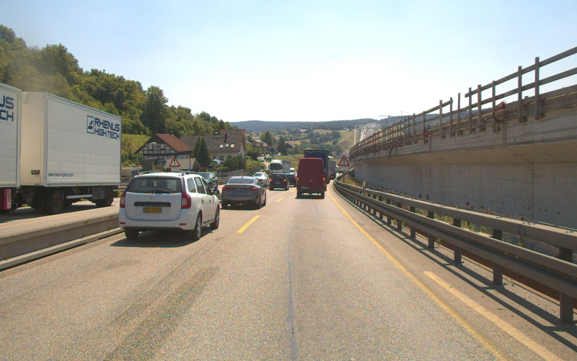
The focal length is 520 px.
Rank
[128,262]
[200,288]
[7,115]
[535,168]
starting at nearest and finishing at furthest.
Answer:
[200,288] < [128,262] < [7,115] < [535,168]

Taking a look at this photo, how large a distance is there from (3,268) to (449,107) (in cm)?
1943

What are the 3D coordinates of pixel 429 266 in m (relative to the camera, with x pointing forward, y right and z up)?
(9.14, 2.48, -1.44)

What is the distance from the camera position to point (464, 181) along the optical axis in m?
25.2

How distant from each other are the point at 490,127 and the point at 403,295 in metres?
13.9

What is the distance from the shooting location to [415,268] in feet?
28.9

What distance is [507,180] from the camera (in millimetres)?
19972

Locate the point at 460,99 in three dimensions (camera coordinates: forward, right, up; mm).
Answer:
(22128, 7355, 3290)

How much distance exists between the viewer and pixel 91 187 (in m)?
23.6

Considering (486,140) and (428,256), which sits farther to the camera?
(486,140)

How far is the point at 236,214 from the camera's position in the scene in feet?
64.6

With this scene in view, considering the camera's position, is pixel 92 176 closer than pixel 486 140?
No

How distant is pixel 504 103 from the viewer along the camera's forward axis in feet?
56.3

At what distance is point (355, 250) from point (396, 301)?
172 inches

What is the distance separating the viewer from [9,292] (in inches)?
264

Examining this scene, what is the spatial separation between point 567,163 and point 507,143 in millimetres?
2271

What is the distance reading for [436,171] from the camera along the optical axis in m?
30.4

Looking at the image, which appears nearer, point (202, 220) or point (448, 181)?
point (202, 220)

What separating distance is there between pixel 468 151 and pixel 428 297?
53.3 feet

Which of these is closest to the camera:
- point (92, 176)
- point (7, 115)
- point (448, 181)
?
point (7, 115)

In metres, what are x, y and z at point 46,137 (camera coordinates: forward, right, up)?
(18.86, -8.66, 1.46)

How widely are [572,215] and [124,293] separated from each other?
535 inches

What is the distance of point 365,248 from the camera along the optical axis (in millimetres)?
11148
